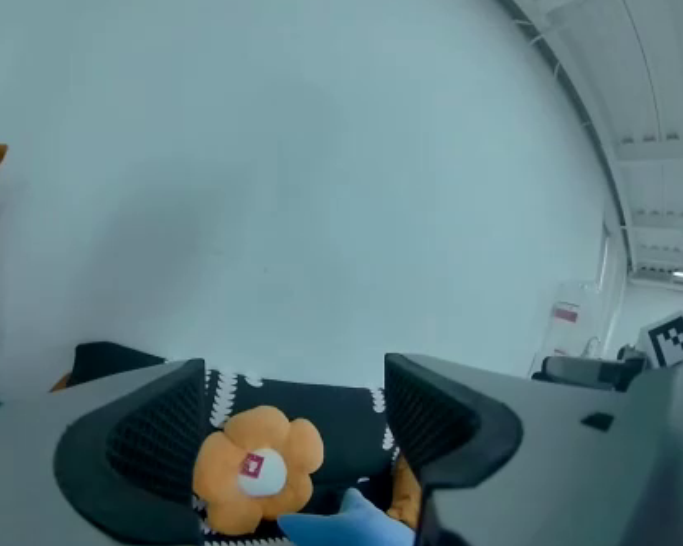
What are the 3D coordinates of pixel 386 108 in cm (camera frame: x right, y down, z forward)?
(14.8, -47.6, 63.9)

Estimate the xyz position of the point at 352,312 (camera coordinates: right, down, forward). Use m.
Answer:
(0.030, 0.109, 0.692)

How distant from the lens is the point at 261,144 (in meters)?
0.500

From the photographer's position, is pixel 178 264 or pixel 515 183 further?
pixel 515 183

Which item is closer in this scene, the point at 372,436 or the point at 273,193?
the point at 273,193

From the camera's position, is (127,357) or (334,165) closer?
(127,357)

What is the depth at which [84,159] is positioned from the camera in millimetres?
322

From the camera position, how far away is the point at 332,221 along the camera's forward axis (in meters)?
0.619

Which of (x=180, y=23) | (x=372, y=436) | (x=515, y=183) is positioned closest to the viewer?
(x=180, y=23)

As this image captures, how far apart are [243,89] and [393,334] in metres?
0.791

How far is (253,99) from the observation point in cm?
46.9

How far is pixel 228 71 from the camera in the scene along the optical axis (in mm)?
426

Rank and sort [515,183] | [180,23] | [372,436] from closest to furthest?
[180,23] → [372,436] → [515,183]

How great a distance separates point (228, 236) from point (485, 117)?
108.5 centimetres

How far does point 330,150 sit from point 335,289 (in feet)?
1.175

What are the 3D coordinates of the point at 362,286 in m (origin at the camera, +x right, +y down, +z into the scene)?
(0.057, 0.037, 0.693)

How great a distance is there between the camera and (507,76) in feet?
3.074

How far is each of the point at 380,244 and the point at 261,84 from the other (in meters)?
0.522

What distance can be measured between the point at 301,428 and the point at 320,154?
2.183ft

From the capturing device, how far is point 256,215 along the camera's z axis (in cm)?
52.7

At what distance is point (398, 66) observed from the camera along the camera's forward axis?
635 millimetres

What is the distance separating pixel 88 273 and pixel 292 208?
1.611ft

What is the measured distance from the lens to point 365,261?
685mm
